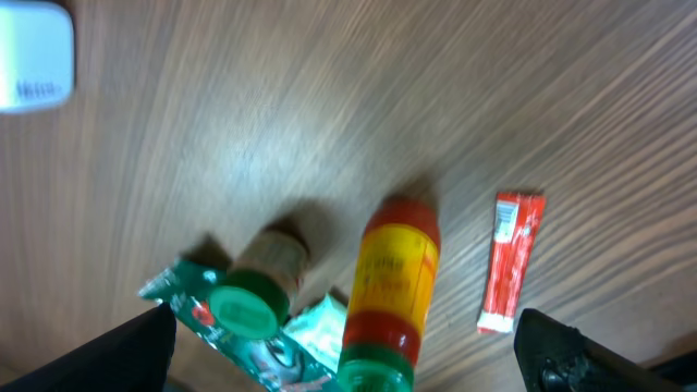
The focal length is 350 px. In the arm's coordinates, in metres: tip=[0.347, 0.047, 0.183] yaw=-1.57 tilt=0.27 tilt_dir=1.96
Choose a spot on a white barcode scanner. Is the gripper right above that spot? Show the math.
White barcode scanner: pixel (37, 38)
Spot straight below the gripper: (413, 111)
Offset right in the picture ≈ -0.294 m
Offset up in the picture ≈ 0.046 m
Picture right, in the arm's axes = (cos(yaw), sin(yaw)) = (cos(-1.57), sin(-1.57)) = (0.001, -1.000)
Picture up, in the arm's axes = (-sin(yaw), cos(yaw)) = (1.000, 0.001)
Move = offset right × picture right + offset up × picture up = -0.294 × (0.001, -1.000) + 0.046 × (1.000, 0.001) = (0.046, 0.294) m
Target = tip + move = (0.347, 0.047) + (0.046, 0.294) = (0.393, 0.341) m
Length of the move = √(0.046² + 0.294²) = 0.298 m
Lined up (within 0.02 m)? 0.298 ≥ 0.02, so no
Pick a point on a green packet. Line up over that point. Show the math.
Green packet: pixel (274, 359)
Spot straight below the gripper: (413, 111)
Offset right in the picture ≈ -0.141 m
Offset up in the picture ≈ -0.325 m
Picture right, in the arm's axes = (cos(yaw), sin(yaw)) = (cos(-1.57), sin(-1.57)) = (0.001, -1.000)
Picture up, in the arm's axes = (-sin(yaw), cos(yaw)) = (1.000, 0.001)
Move = offset right × picture right + offset up × picture up = -0.141 × (0.001, -1.000) + (-0.325) × (1.000, 0.001) = (-0.325, 0.141) m
Target = tip + move = (0.347, 0.047) + (-0.325, 0.141) = (0.022, 0.188) m
Length of the move = √((-0.325)² + 0.141²) = 0.354 m
Lined up before the move (within 0.02 m)? 0.354 ≥ 0.02, so no
